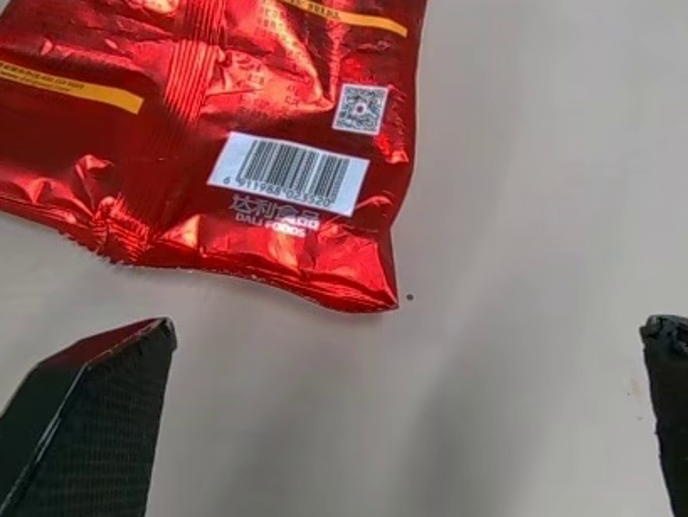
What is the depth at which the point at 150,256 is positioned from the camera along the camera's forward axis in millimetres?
170

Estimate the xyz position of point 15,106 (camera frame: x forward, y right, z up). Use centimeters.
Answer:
(17.5, -8.6, 4.0)

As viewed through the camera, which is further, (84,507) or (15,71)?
(15,71)

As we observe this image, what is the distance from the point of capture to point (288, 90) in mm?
188

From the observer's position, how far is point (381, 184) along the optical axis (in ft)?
0.60

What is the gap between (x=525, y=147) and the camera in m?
0.23

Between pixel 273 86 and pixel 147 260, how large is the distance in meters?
0.06

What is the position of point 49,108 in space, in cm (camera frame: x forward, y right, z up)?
(17.5, -7.8, 3.9)

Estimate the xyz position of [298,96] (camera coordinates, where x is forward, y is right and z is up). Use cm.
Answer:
(18.8, -1.3, 4.5)

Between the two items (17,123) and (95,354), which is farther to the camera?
(17,123)

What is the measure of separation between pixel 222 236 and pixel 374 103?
6.0 centimetres

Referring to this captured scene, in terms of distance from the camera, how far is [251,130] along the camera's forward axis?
0.598 ft

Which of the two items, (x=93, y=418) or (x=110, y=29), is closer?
(x=93, y=418)

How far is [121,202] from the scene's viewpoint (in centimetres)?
17.0

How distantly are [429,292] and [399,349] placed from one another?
22mm

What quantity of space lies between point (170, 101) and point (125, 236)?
4.0 cm

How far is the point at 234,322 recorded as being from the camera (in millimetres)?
185

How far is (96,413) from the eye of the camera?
7.3cm

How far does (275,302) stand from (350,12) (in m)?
0.09

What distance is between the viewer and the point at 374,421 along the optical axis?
0.17 metres

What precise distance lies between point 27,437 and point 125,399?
1.9 centimetres
